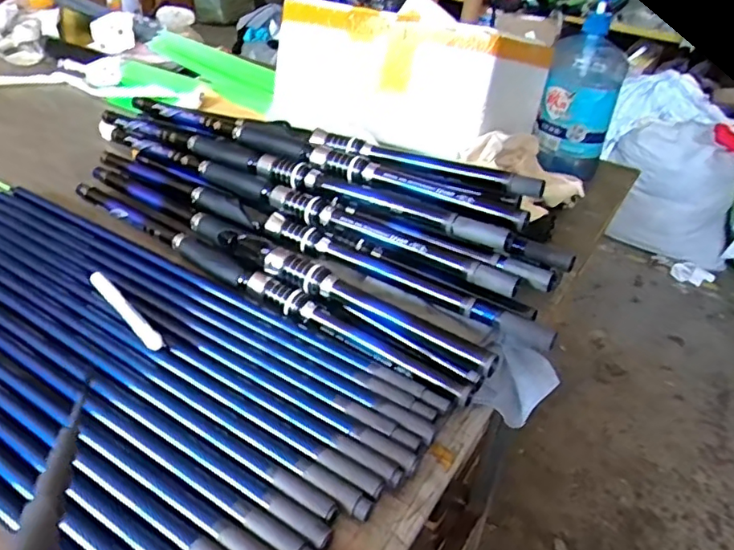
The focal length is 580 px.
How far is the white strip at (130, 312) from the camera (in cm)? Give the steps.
Endpoints: (91, 274), (161, 349)
True size ≈ 8.9 cm
Size in pixels = sqrt((161 - 91)^2 + (349 - 274)^2) = 103 px
Distance = focal length * true size / size in pixels = 580 * 8.9 / 103 = 50.1 cm
